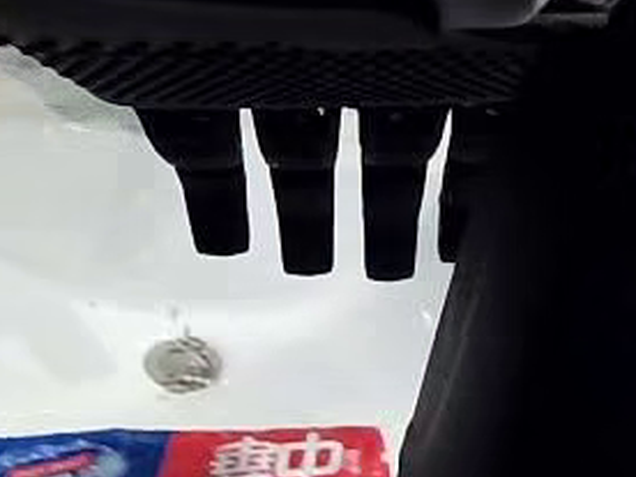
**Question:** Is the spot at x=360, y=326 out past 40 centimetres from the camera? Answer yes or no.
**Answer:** Yes.

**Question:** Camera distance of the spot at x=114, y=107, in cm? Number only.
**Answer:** 56.5

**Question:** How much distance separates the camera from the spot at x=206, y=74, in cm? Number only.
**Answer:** 7.7

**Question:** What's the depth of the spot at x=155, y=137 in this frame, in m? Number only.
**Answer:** 0.121

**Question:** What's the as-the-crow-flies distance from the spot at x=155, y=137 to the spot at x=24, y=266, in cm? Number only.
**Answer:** 46.0

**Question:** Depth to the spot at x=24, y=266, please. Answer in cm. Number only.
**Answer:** 54.1

